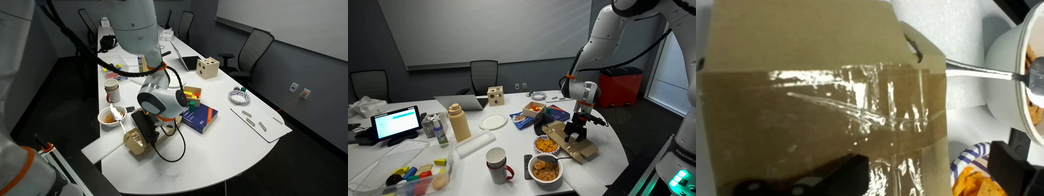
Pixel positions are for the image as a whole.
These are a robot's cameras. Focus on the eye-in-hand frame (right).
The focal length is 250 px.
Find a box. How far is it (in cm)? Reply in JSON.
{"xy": [807, 109], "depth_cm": 11.7}
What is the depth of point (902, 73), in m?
0.14
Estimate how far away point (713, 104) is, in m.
0.10
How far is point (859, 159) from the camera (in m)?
0.13
